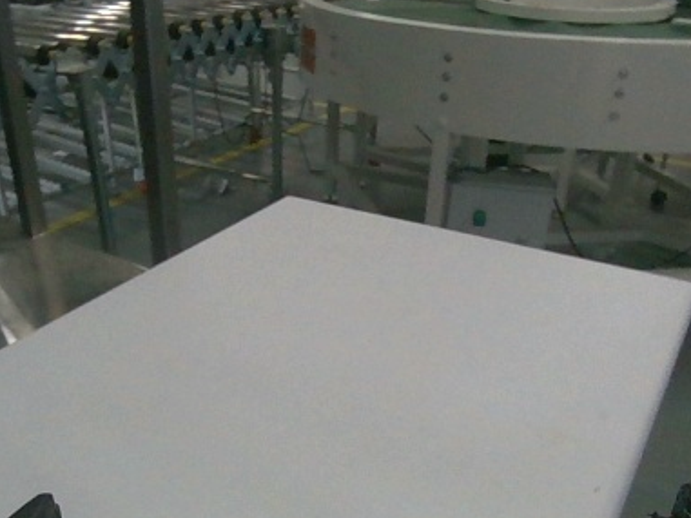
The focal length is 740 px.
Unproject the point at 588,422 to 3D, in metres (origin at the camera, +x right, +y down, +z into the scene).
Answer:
(0.177, 0.121, 0.537)

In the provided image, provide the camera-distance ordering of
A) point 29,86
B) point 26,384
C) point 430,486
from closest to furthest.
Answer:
point 430,486
point 26,384
point 29,86

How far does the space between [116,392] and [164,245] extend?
0.74 metres

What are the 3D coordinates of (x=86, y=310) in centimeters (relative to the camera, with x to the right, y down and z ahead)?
(-24.1, 4.8, 67.0)

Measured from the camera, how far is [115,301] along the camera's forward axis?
2.256ft

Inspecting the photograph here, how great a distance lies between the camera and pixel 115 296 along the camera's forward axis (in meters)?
0.70

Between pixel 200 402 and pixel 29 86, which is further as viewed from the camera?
pixel 29 86

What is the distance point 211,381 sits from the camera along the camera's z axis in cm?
56.9

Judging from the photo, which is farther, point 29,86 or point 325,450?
point 29,86

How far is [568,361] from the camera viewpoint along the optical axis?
0.61 m

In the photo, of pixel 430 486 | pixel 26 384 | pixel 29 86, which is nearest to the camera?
pixel 430 486

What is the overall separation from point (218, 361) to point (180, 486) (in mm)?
153

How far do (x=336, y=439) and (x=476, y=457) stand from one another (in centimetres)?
9.7

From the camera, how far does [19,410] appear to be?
0.53 m

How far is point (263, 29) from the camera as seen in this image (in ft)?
8.26

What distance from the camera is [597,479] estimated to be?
477 mm

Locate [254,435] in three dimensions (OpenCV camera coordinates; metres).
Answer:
(-0.064, 0.126, 0.509)

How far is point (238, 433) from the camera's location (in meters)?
0.51

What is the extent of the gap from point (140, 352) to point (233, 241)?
0.25 meters

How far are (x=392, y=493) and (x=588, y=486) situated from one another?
5.03 inches

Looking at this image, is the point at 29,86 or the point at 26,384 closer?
the point at 26,384

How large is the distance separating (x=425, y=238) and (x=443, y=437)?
36.4 cm

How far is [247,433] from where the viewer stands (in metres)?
0.51
